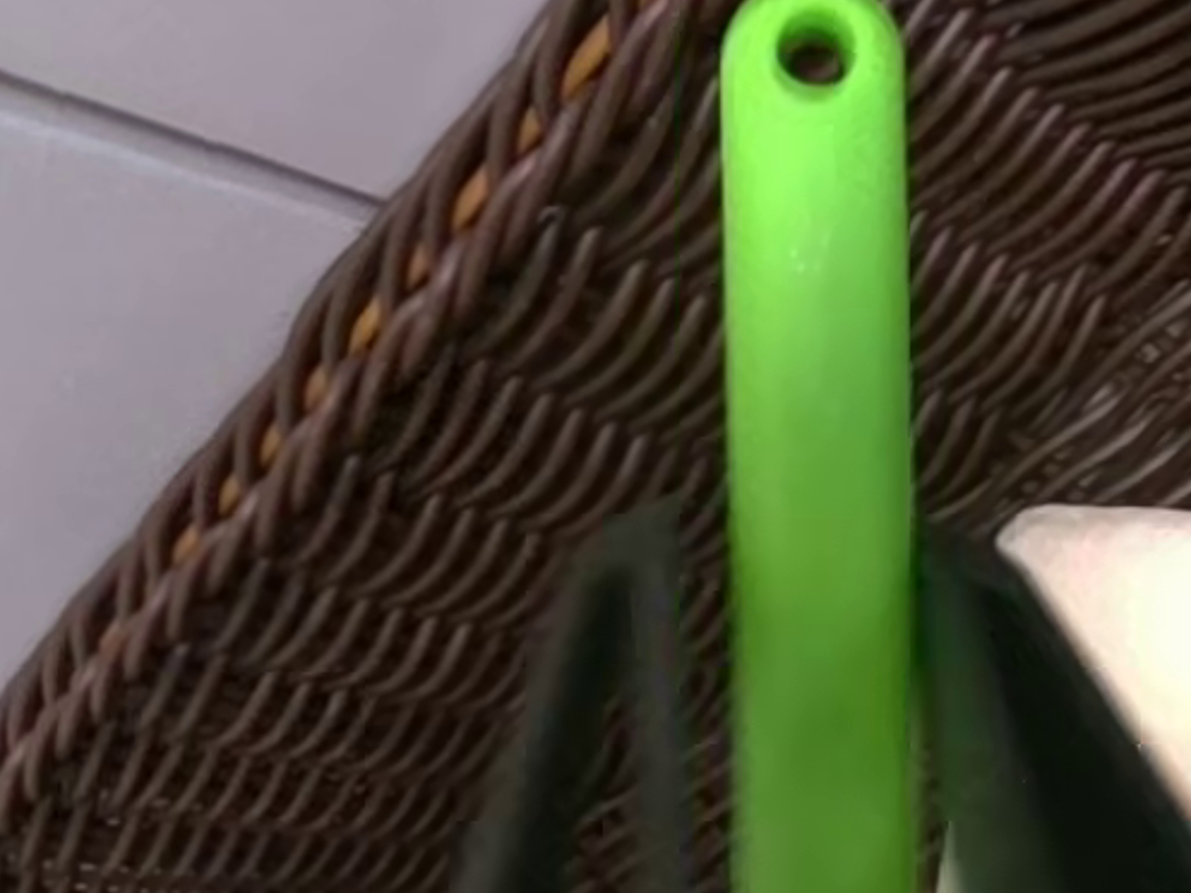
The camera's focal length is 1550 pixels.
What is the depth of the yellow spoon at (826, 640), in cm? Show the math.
Real size ~ 1.5 cm
Endpoints: (731, 642), (916, 639)
Apparent size = sqrt((916 - 731)**2 + (642 - 639)**2) = 185 px
Depth = focal length * real size / apparent size = 1550 * 1.5 / 185 = 12.6 cm
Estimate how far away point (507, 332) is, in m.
0.184
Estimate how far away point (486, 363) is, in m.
0.185
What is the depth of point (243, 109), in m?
0.159
